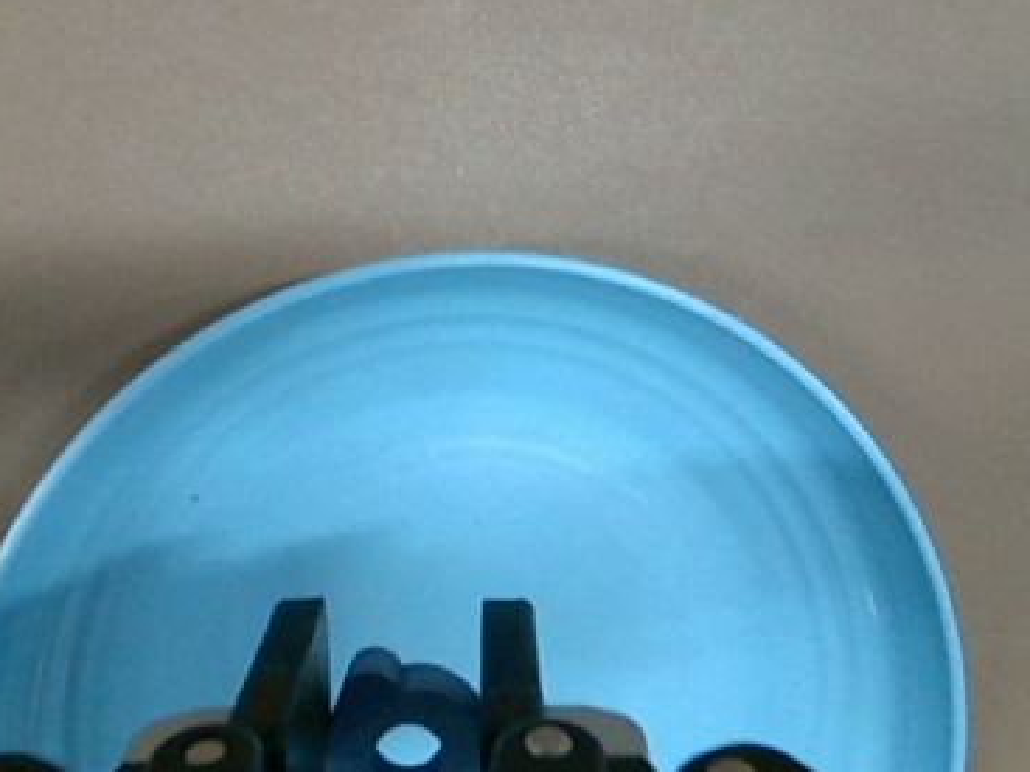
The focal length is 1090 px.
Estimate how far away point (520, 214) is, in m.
0.228
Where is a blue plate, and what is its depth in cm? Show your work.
Location: (402, 439)
Endpoints: (32, 498), (939, 568)
Apparent span = sqrt((939 - 32)^2 + (568 - 498)^2) = 910 px
True span: about 17.2 cm
Depth = focal length * true span / apparent span = 1090 * 17.2 / 910 = 20.6 cm
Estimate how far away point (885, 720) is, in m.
0.224
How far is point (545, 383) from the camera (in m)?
0.220
